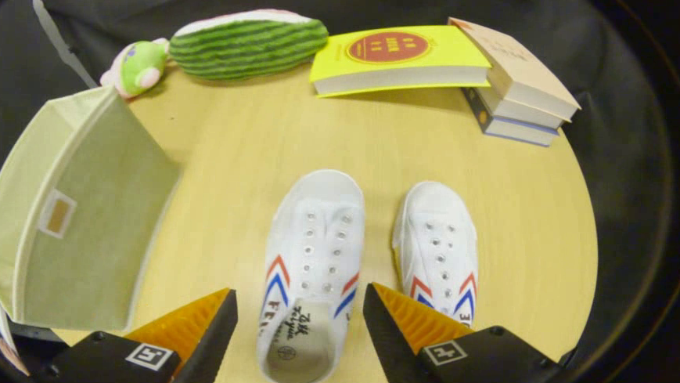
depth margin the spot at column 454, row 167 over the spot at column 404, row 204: 7.1 centimetres
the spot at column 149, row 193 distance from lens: 23.4 centimetres
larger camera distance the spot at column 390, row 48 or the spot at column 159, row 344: The spot at column 390, row 48
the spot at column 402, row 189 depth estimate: 29.3 centimetres
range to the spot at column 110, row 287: 16.8 centimetres
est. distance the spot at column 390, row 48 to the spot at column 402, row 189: 25.1 centimetres
